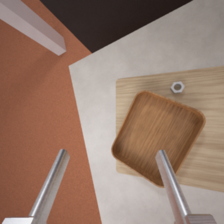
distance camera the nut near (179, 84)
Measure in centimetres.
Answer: 24.6
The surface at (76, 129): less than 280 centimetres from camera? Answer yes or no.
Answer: Yes.
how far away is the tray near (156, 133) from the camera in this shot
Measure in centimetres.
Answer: 26.6
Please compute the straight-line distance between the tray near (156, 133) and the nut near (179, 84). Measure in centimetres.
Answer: 13.3
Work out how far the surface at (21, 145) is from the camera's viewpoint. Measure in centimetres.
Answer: 153.8
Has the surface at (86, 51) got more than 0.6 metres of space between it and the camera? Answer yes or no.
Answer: Yes.
